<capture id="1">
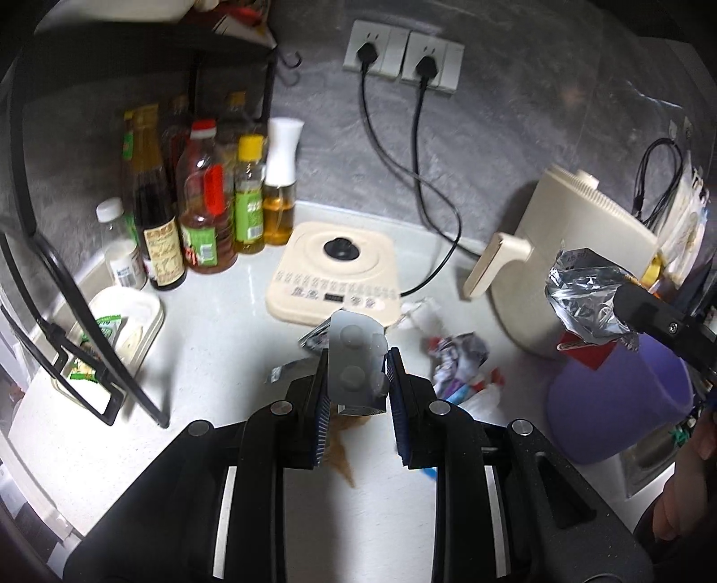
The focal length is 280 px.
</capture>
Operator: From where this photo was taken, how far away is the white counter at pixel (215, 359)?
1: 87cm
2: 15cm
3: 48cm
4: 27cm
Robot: 4
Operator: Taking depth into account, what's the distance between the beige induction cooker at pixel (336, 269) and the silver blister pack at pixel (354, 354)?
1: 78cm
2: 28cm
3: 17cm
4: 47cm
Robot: 2
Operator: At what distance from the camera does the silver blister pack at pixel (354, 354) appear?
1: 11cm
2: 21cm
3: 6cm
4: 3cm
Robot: 1
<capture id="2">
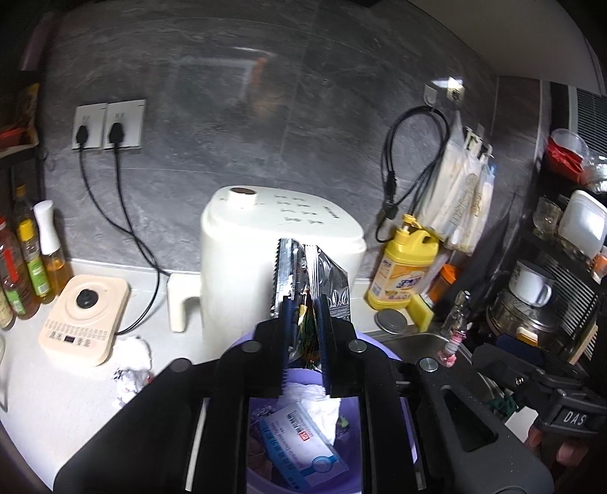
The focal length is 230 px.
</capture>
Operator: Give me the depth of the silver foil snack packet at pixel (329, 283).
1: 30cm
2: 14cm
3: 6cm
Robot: 2
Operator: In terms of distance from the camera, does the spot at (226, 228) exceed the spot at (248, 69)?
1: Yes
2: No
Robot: 2
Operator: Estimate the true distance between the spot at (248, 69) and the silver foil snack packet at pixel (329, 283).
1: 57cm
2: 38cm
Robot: 2
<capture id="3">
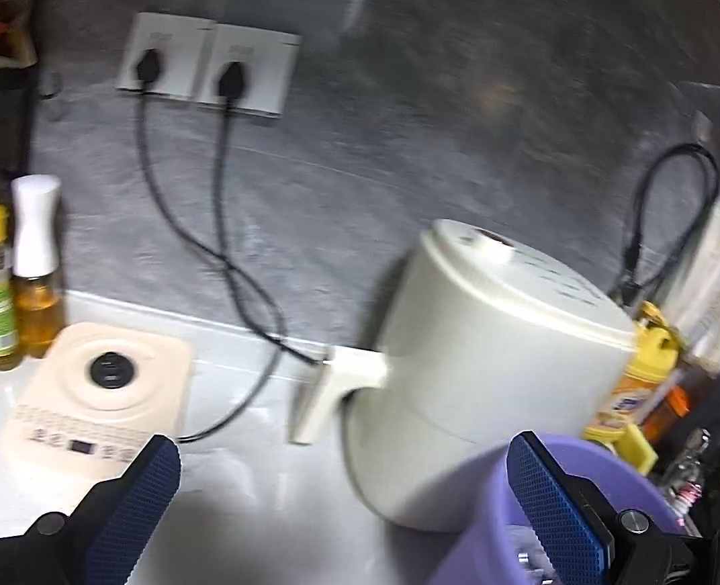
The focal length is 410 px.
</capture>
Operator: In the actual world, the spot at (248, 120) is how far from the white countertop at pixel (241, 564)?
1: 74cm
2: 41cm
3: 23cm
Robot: 2
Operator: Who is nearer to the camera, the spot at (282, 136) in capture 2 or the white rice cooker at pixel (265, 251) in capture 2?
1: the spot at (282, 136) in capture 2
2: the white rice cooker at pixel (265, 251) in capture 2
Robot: 2
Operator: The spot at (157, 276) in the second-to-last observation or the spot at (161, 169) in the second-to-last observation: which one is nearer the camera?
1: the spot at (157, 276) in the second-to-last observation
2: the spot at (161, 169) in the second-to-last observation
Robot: 2
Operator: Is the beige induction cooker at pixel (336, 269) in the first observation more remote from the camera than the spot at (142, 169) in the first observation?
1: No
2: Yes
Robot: 2
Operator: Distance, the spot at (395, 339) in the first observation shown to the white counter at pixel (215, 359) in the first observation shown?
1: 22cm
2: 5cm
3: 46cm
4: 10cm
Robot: 1
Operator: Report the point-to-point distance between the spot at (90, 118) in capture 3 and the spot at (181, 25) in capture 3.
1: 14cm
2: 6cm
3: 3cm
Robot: 1
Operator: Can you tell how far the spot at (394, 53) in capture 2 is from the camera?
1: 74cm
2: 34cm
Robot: 2
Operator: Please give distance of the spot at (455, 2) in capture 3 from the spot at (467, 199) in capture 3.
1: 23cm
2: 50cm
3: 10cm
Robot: 1
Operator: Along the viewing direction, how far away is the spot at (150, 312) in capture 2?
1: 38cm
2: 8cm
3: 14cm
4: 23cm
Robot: 1
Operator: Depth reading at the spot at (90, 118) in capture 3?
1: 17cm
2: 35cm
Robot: 2
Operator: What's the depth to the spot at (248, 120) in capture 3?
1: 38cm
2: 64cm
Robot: 1
